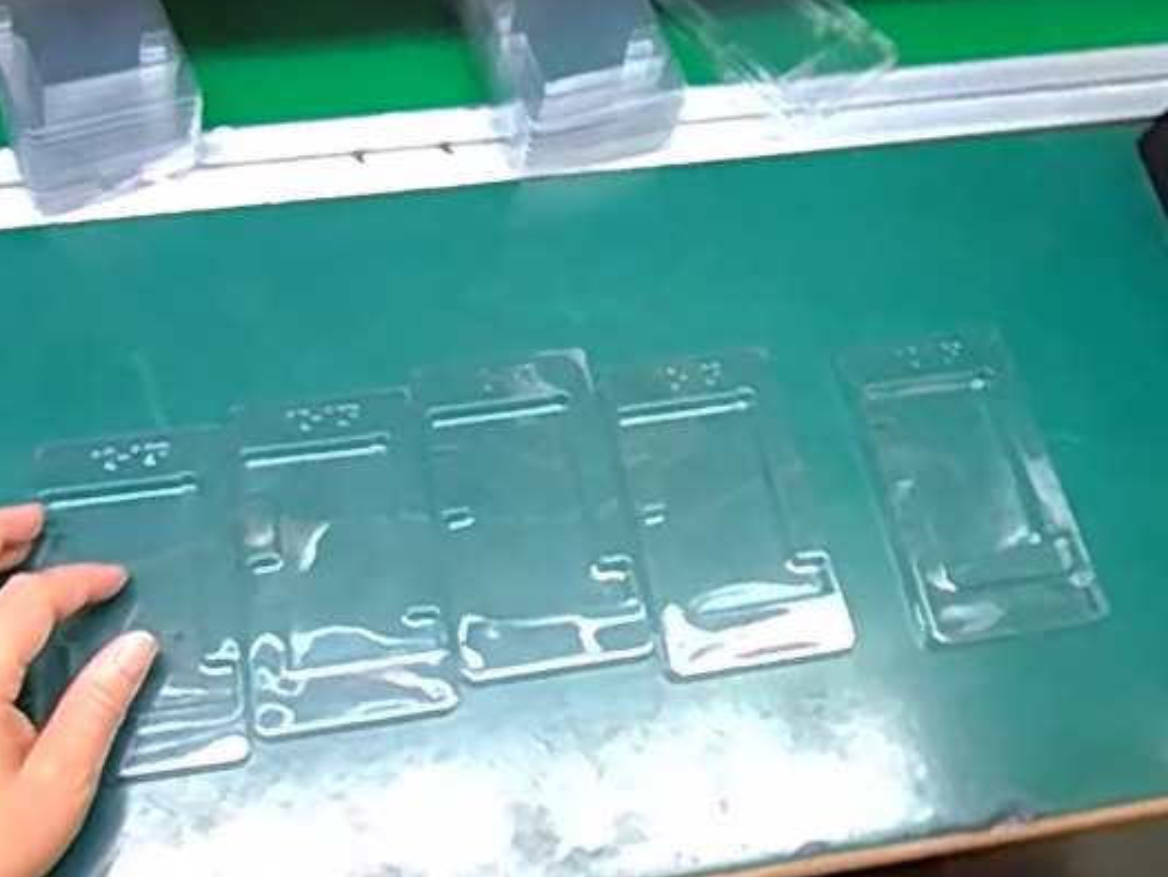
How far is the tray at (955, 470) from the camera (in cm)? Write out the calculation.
Edges: (923, 339), (1013, 637)
Physical size ≈ 12.6 cm
Size in the image = √((1013 - 923)² + (637 - 339)²) = 311 px
Focal length ≈ 1310 px
Distance = focal length · physical size / size in the image = 1310 · 12.6 / 311 = 53.1 cm
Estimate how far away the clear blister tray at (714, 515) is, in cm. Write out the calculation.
Edges: (693, 357), (764, 667)
Physical size ≈ 12.6 cm
Size in the image = √((764 - 693)² + (667 - 357)²) = 318 px
Distance = focal length · physical size / size in the image = 1310 · 12.6 / 318 = 51.9 cm
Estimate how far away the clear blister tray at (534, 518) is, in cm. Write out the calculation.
Edges: (500, 361), (560, 672)
Physical size ≈ 12.4 cm
Size in the image = √((560 - 500)² + (672 - 361)²) = 317 px
Distance = focal length · physical size / size in the image = 1310 · 12.4 / 317 = 51.2 cm
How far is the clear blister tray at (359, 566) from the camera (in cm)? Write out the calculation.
Edges: (313, 402), (357, 728)
Physical size ≈ 12.5 cm
Size in the image = √((357 - 313)² + (728 - 402)²) = 329 px
Distance = focal length · physical size / size in the image = 1310 · 12.5 / 329 = 49.8 cm
